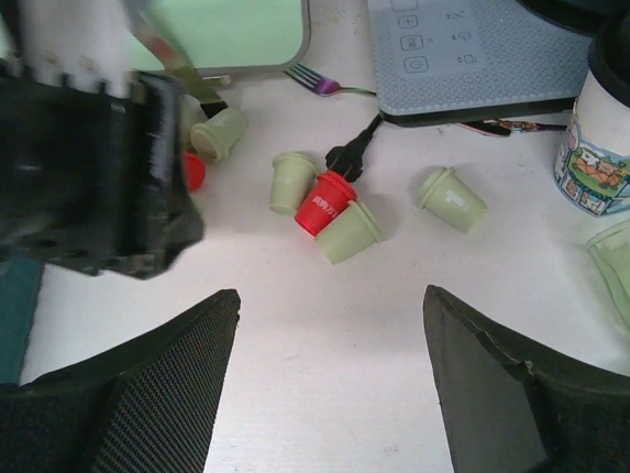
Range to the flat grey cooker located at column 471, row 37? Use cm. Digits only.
33.0
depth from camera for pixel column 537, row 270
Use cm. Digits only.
28.6
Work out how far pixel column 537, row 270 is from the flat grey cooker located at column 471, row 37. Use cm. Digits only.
18.3
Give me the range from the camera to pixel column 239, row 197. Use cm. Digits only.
35.4
